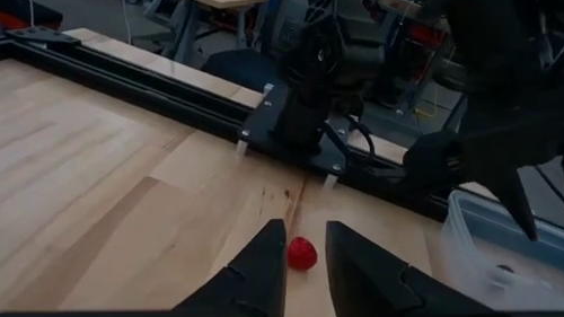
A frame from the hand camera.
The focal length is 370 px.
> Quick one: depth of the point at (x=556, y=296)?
28.4 cm.
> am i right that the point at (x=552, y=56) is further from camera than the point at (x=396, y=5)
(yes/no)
no
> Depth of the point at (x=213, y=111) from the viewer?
The point at (x=213, y=111) sits about 47.8 cm away.
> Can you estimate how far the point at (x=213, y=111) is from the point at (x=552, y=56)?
I get 35.3 cm.
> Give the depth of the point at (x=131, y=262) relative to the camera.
Somewhere near 24.7 cm.
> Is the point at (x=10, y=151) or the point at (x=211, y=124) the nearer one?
The closer one is the point at (x=10, y=151).
